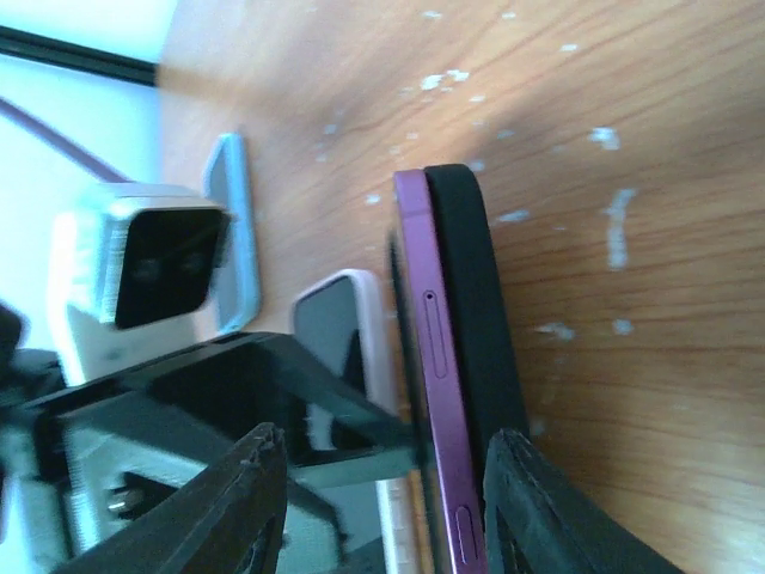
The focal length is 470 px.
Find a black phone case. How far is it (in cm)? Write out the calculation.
Pixel: (493, 397)
Opposite edges: (452, 326), (504, 317)
Span in pixels = sqrt((504 - 452)^2 + (326 - 317)^2) = 53 px
Real span: about 1.1 cm
Depth = focal length * real span / span in pixels = 470 * 1.1 / 53 = 9.8 cm
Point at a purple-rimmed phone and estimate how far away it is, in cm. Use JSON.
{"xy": [452, 507], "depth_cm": 9.3}
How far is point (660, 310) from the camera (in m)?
0.108
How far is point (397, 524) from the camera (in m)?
0.174
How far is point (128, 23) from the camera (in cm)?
67.9
